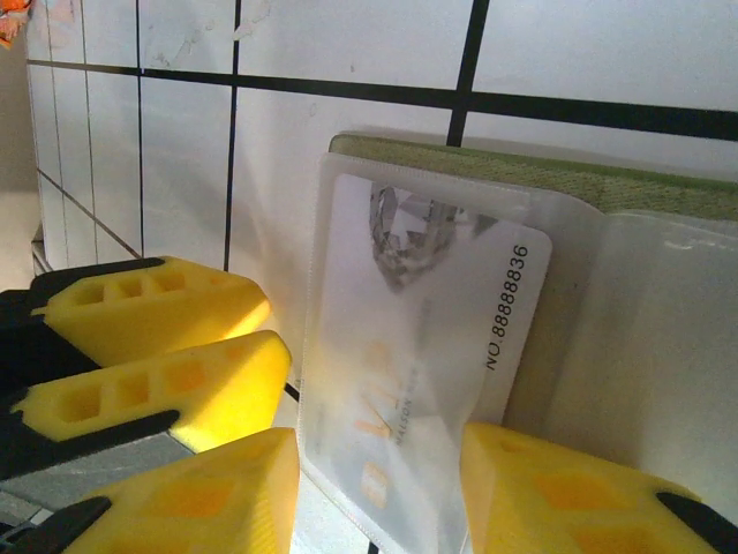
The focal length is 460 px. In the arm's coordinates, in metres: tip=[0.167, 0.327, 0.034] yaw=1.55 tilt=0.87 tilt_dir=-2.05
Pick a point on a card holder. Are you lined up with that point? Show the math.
Card holder: pixel (554, 179)
Spot straight below the gripper: (420, 430)
Offset right in the image ≈ 0.027 m
Offset up in the image ≈ 0.054 m
Image right, in the arm's axes = (cos(yaw), sin(yaw)) = (cos(1.55), sin(1.55)) = (0.021, 1.000)
Image up, in the arm's axes = (-sin(yaw), cos(yaw)) = (-1.000, 0.021)
Move = offset right · image right + offset up · image up = 0.027 · (0.021, 1.000) + 0.054 · (-1.000, 0.021) = (-0.053, 0.028) m
Target = tip + move = (0.167, 0.327) + (-0.053, 0.028) = (0.114, 0.355) m
Length of the move = √((-0.053)² + 0.028²) = 0.060 m
Lined up (within 0.02 m)? 0.060 ≥ 0.02, so no
